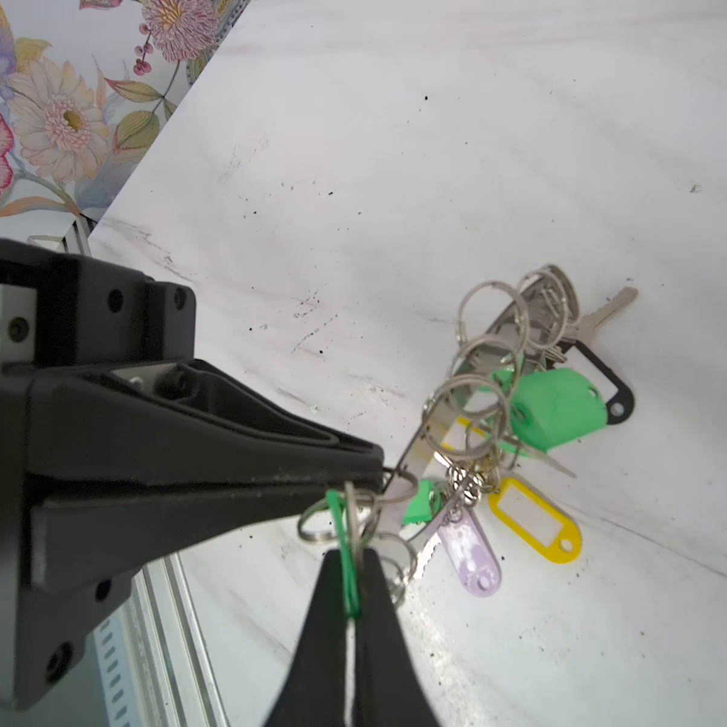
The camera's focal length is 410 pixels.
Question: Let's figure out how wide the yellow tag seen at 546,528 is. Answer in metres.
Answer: Somewhere near 0.023 m.

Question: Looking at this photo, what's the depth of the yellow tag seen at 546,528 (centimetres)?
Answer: It's about 21.2 cm away.

